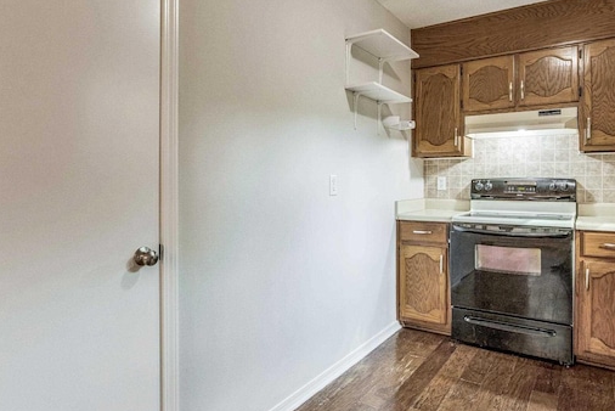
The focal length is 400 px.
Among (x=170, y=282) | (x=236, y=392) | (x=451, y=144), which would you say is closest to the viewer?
(x=170, y=282)

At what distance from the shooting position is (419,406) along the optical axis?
211cm

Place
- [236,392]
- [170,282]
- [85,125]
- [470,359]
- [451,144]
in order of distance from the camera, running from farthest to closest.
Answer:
[451,144] > [470,359] > [236,392] > [170,282] > [85,125]

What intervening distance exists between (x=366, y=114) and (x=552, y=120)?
1329 millimetres

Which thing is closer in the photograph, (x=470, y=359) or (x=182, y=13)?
(x=182, y=13)

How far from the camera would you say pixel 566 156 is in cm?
296

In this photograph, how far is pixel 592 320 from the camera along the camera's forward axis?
8.08 ft

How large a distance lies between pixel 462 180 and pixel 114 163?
9.50 ft

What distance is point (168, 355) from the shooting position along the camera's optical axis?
1460mm

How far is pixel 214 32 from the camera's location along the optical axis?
1.60 m

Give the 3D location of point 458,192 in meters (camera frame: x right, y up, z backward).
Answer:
(1.32, 0.11, -3.45)

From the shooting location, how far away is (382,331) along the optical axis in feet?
9.72

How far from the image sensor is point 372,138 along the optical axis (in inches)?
110

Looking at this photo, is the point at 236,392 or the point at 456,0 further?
the point at 456,0

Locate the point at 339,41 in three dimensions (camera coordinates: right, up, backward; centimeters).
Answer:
(20, 98, -237)

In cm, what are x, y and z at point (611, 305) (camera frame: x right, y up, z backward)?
(184, -61, -240)

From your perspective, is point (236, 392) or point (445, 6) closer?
point (236, 392)

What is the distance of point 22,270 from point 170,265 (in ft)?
1.44

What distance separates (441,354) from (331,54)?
2.07 metres

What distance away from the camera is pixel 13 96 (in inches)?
41.8

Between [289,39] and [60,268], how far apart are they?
4.70ft

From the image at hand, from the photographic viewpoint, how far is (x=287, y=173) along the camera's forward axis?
1.99m

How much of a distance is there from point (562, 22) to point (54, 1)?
3030 millimetres
